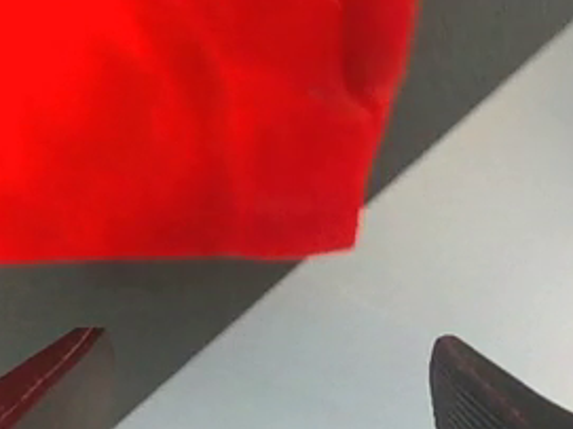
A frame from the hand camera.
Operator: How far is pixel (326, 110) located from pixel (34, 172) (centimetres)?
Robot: about 4.8 cm
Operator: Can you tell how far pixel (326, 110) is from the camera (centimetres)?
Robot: about 13.4 cm
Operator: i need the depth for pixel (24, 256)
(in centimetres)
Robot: about 14.4 cm
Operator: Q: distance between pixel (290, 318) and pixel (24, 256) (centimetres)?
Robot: about 6.0 cm
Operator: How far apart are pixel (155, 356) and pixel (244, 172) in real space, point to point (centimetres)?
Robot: about 5.8 cm
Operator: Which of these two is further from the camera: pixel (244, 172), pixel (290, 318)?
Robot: pixel (290, 318)
